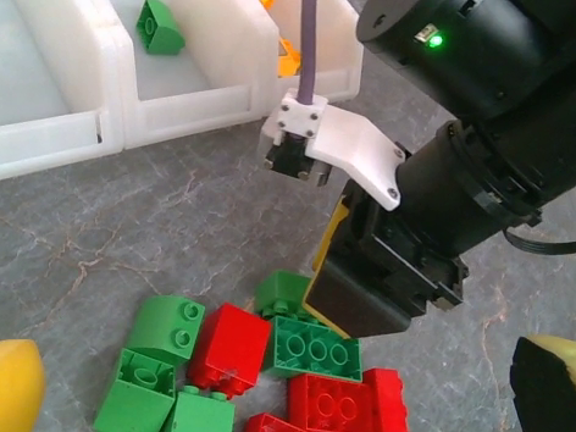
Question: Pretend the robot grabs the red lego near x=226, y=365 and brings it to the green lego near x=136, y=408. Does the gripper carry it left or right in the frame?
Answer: left

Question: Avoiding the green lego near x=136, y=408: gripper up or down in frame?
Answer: up

